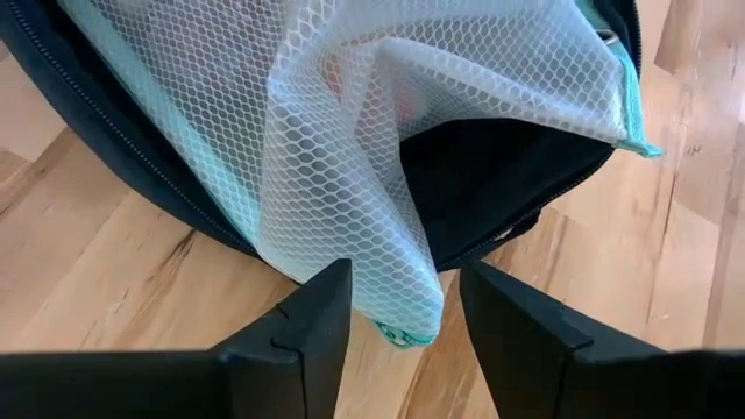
To be in line with the backpack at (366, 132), the fingertips should slide 0.014 m to the left.
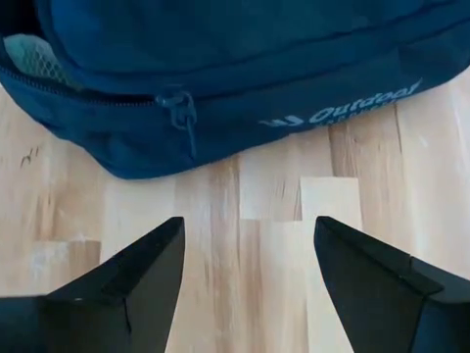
To be in line with the backpack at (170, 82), the fingertips should slide 0.035 m to the left.
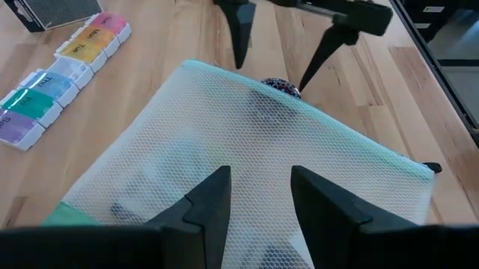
To be in line with the pill organiser at (20, 130), the fingertips should slide 0.258 m to the left.
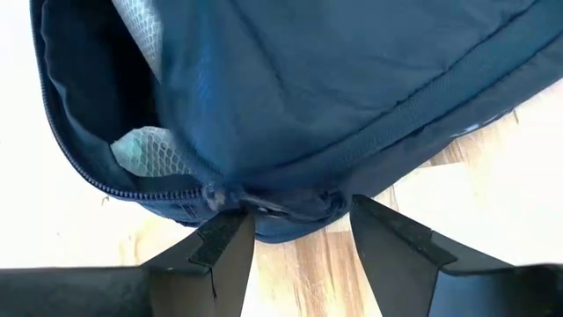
To be in line with the backpack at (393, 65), the fingertips should slide 0.051 m to the right.
